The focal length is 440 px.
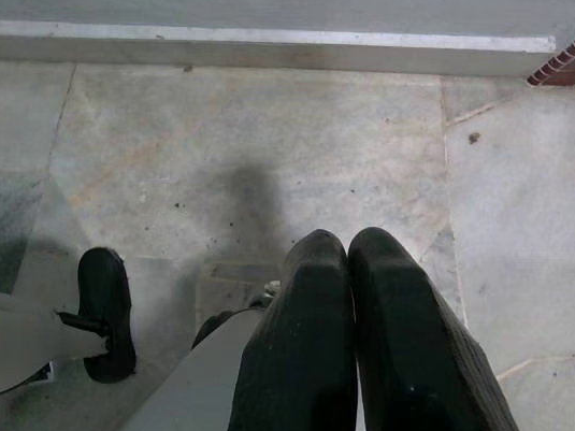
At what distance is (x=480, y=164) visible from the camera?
64.3 centimetres

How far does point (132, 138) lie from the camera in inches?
27.18

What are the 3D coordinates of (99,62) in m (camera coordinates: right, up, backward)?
(-0.292, 0.237, -0.696)

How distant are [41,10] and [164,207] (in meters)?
0.30

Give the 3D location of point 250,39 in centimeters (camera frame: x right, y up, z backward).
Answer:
(-4.9, 23.7, -59.5)

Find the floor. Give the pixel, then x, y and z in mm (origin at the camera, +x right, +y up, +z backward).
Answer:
(287, 154), at (1, 93, -667)

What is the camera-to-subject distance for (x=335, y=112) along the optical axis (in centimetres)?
66.2

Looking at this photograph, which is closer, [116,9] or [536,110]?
[116,9]

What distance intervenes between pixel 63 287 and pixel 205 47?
42.1cm

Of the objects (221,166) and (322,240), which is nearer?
(322,240)

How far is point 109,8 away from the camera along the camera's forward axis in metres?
0.56

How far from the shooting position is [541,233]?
2.078 ft

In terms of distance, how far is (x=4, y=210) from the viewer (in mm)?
708

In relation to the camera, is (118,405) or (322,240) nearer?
(322,240)

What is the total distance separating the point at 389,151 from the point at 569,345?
39.3 centimetres

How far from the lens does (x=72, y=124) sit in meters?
0.70

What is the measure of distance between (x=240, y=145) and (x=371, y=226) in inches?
9.23

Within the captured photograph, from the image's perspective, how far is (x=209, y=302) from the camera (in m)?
0.66
